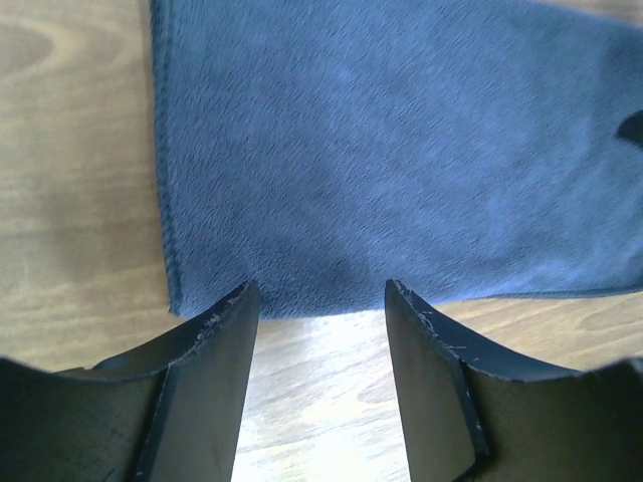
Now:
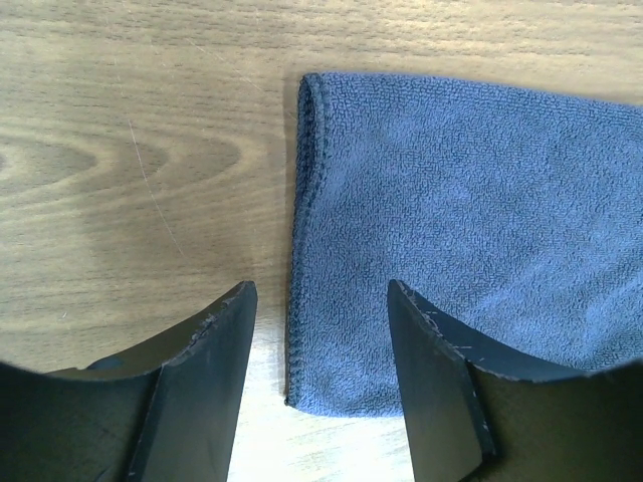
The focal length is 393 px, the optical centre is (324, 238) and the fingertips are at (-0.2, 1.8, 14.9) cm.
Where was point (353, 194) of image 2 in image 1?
[218, 62]
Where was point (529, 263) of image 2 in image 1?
[420, 149]
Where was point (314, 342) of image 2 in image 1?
[191, 229]
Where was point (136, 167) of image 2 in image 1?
out of view
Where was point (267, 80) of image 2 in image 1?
out of view
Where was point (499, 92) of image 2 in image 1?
out of view
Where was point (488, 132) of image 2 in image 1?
[363, 3]
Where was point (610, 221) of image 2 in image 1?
[500, 112]
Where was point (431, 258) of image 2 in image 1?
[315, 139]
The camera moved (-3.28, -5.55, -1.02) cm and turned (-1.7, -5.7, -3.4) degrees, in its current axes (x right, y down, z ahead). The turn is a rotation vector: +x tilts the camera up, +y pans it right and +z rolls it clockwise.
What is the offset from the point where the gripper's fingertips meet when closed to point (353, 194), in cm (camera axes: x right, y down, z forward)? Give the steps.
Same point in image 1: (218, 62)
Lens distortion: small
Corrected for the turn = (218, 62) rotated by (1.7, 5.7, 3.4) degrees = (269, 47)
Disparity in y = 47 − 194 = -147 px
Pixels from centre = 47 − 238 = -191 px
Depth = (focal length × move down − pixels from centre × move ahead) ÷ disparity = (393 × (-5.55) − (-191) × (-1.02)) ÷ (-147) = (-2181.15 − 194.82) ÷ (-147) = -2375.97 ÷ (-147) = 16.2 cm
Right of the camera = (x − centre x) × depth ÷ focal length = (353 − 324) × 16.2 ÷ 393 = 1.2 cm
Down from the camera = (y − centre y) × depth ÷ focal length = (194 − 238) × 16.2 ÷ 393 = -1.8 cm
From the fingertips = (right, down, depth) − fingertips = (1.2, -1.8, 16.2) − (-0.2, 1.8, 14.9) = (1.4, -3.6, 1.3) cm
Between the fingers? no
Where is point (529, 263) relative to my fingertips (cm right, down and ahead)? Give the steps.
Same point in image 1: (420, 149)
Lens distortion: small
Corrected for the turn = (420, 149) rotated by (1.7, 5.7, 3.4) degrees = (469, 141)
Disparity in y = 141 − 263 = -122 px
Pixels from centre = 141 − 238 = -97 px
Depth = (focal length × move down − pixels from centre × move ahead) ÷ disparity = (393 × (-5.55) − (-97) × (-1.02)) ÷ (-122) = (-2181.15 − 98.94) ÷ (-122) = -2280.09 ÷ (-122) = 18.7 cm
Right of the camera = (x − centre x) × depth ÷ focal length = (529 − 324) × 18.7 ÷ 393 = 9.8 cm
Down from the camera = (y − centre y) × depth ÷ focal length = (263 − 238) × 18.7 ÷ 393 = 1.2 cm
From the fingertips = (right, down, depth) − fingertips = (9.8, 1.2, 18.7) − (-0.2, 1.8, 14.9) = (10.0, -0.6, 3.8) cm
Between the fingers? no
